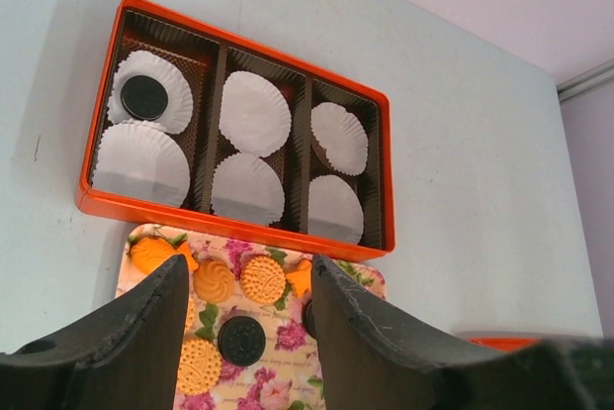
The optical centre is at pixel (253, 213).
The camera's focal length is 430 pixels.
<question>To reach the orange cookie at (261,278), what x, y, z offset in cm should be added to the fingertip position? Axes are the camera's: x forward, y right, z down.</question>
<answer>[27.4, 1.0, 4.7]</answer>
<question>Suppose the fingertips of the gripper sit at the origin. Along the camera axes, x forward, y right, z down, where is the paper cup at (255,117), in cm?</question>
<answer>[31.7, 0.4, -12.3]</answer>
